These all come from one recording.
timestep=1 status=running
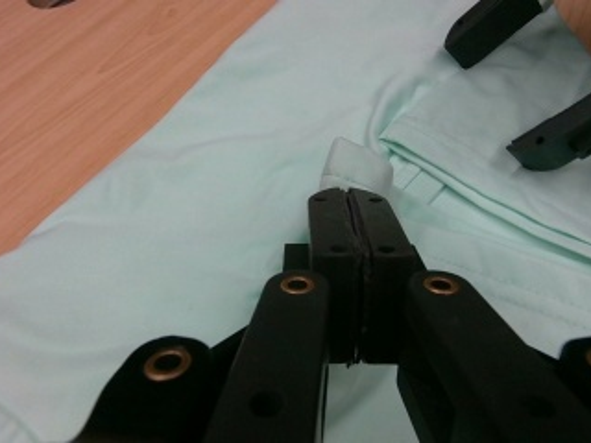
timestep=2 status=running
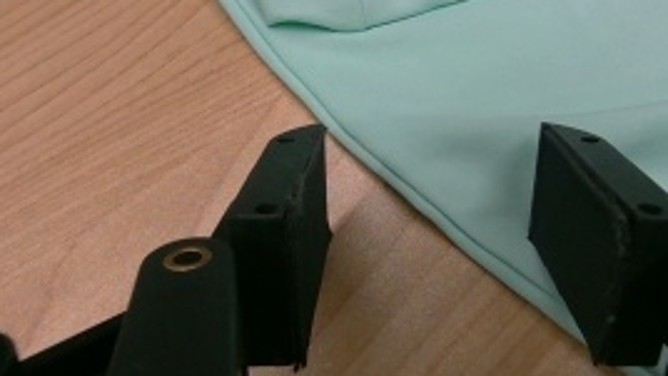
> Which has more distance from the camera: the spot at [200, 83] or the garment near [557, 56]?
spot at [200, 83]
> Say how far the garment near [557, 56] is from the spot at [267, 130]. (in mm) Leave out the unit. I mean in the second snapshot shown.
66
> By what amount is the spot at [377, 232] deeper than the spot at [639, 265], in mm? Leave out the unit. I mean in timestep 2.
43
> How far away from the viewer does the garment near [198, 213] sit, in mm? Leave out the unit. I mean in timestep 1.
170
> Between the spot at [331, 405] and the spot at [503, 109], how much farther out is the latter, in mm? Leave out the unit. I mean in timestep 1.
51
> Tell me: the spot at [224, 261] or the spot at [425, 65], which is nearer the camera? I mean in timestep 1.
spot at [224, 261]
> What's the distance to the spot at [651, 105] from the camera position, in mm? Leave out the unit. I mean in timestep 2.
100
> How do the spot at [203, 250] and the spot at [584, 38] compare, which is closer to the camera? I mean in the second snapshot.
spot at [203, 250]
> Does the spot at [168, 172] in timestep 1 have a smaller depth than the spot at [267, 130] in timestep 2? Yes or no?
no
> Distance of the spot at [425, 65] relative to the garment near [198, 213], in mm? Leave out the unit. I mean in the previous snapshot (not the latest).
134
